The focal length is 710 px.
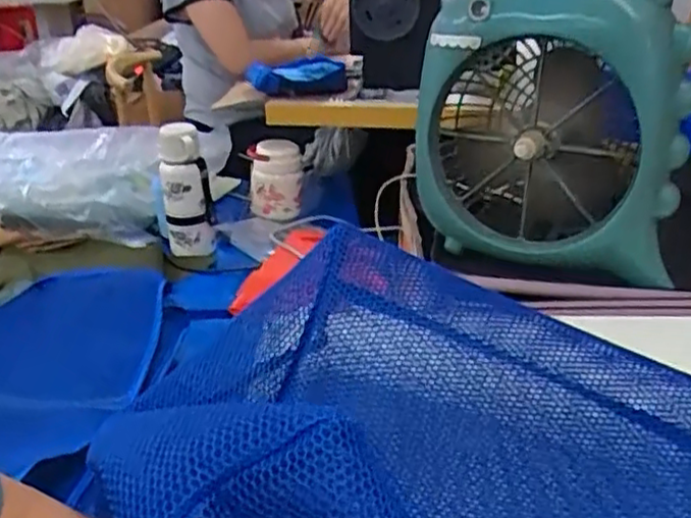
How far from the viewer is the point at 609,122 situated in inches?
27.12

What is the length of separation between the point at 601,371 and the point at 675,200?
0.27 metres

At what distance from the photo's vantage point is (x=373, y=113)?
1.27 meters

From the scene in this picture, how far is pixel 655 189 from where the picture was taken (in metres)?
0.64

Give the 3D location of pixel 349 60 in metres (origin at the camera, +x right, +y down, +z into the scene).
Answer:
(0.007, -0.413, 1.472)

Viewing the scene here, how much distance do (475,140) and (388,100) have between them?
60.1cm

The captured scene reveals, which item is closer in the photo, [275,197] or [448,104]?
[448,104]

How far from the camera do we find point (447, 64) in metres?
0.69

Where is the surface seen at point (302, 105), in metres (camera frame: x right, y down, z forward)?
(-0.080, -0.282, 1.300)

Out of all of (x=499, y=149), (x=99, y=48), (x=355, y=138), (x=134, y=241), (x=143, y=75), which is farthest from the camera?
(x=99, y=48)

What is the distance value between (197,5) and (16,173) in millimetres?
613

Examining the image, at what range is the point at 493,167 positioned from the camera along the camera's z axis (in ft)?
2.31

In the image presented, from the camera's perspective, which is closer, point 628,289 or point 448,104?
point 628,289

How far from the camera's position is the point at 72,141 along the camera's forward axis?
4.587 ft

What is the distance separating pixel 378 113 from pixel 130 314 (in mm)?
588

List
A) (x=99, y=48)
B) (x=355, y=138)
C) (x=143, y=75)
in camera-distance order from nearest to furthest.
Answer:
(x=355, y=138) → (x=143, y=75) → (x=99, y=48)

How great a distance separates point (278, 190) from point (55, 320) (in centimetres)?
48.6

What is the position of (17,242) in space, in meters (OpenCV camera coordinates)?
(-0.569, -0.029, 1.229)

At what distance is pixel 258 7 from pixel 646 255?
4.372 ft

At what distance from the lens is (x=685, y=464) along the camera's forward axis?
0.43 m

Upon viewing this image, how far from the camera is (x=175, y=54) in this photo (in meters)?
2.40

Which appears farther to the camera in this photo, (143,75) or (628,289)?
(143,75)

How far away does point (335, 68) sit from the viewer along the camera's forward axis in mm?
1426
